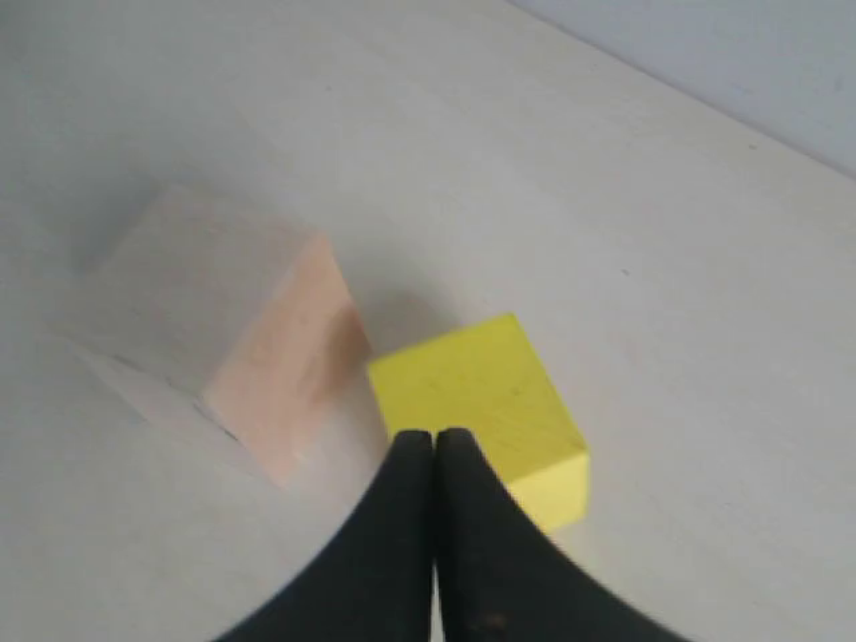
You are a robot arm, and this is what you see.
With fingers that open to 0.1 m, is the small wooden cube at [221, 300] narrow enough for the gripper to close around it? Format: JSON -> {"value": true}
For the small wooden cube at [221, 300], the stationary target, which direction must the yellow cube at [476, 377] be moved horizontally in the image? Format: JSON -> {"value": "left"}
